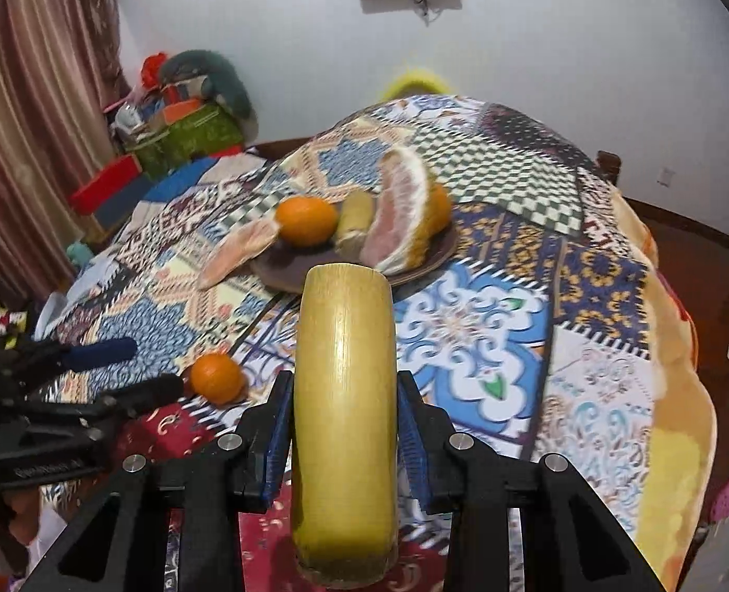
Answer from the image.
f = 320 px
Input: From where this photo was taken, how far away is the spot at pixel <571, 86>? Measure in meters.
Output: approx. 0.912 meters
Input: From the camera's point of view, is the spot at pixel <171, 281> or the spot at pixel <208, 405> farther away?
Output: the spot at pixel <171, 281>
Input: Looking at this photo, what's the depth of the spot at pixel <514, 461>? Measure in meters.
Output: approx. 0.072 meters
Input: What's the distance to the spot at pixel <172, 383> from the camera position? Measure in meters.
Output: approx. 0.148 meters
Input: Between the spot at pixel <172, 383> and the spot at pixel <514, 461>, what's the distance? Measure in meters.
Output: approx. 0.163 meters
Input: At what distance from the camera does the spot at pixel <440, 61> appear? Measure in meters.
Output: approx. 1.058 meters
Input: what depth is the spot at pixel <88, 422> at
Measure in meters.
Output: approx. 0.094 meters
